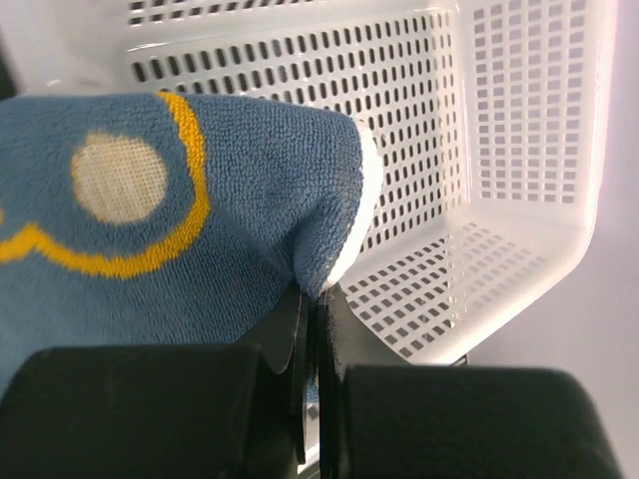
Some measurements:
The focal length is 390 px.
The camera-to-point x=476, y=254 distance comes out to 338 mm.
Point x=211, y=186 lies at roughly 130 mm from the camera.
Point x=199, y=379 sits 33 mm from the camera.
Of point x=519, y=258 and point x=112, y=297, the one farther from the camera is point x=519, y=258.
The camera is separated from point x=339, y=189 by 119 mm.
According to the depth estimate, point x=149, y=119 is 126 mm from the camera.
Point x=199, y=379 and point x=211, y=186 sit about 105 mm from each other.
